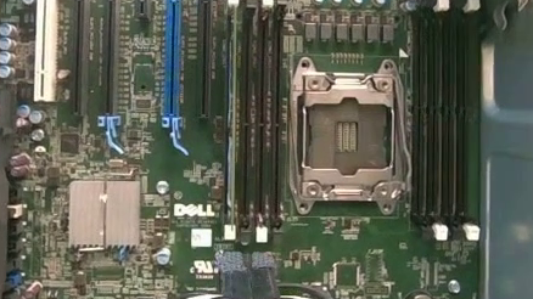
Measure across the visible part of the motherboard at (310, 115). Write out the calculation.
Actual span ≈ 30.9 cm
Edges: (16, 115), (476, 115)
Span in the image = 476 − 16 = 460 px
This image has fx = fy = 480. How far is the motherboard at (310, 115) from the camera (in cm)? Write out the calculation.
Distance from the camera = focal length × actual span / span in the image = 480 × 30.9 / 460 = 32.2 cm
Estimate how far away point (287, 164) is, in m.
0.321
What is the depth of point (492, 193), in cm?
31.4
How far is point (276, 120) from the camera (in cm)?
32.1
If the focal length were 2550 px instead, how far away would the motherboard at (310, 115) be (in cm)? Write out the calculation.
Distance from the camera = focal length × actual span / span in the image = 2550 × 30.9 / 460 = 171.3 cm
